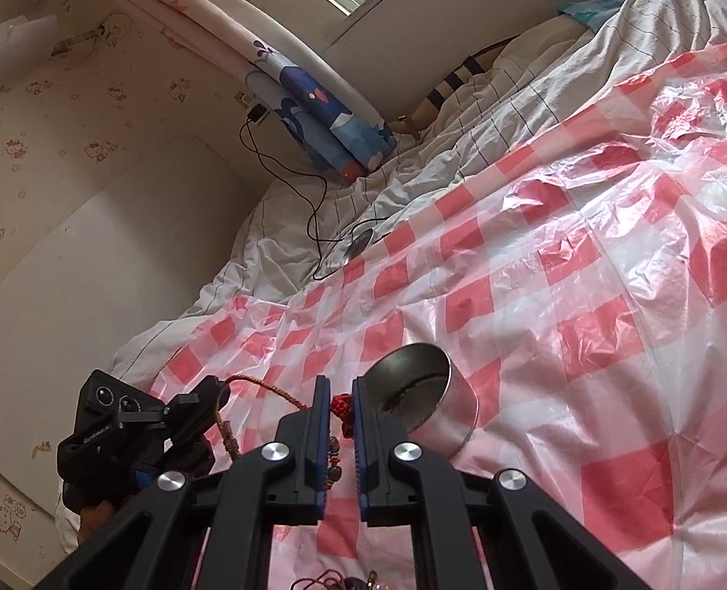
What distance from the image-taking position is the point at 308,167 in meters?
0.997

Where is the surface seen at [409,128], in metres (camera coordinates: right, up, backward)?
(0.134, 0.466, -0.849)

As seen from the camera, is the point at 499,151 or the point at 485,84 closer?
the point at 499,151

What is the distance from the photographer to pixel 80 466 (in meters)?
0.144

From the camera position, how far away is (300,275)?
0.844 m

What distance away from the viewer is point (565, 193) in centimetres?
31.7

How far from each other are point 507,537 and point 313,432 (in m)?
0.061

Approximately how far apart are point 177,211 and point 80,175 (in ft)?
1.309

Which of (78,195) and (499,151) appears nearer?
(499,151)

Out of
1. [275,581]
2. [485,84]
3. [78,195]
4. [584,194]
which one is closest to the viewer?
[275,581]

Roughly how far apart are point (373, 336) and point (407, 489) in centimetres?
33.6

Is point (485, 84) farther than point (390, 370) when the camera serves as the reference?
Yes

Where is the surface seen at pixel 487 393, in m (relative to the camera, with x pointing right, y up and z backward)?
(0.099, -0.076, -0.243)

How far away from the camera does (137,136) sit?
968mm

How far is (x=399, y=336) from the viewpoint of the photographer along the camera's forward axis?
0.376 metres

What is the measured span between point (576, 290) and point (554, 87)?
0.441 metres

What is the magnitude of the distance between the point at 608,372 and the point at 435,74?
0.954 metres

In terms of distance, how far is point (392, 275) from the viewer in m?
0.467

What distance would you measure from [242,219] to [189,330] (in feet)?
2.318

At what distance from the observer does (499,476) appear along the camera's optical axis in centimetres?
6.7

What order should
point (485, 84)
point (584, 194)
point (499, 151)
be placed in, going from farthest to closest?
point (485, 84) → point (499, 151) → point (584, 194)

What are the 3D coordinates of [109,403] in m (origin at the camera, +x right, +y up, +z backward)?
(-0.213, -0.090, -0.212)

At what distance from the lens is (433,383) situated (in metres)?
0.284
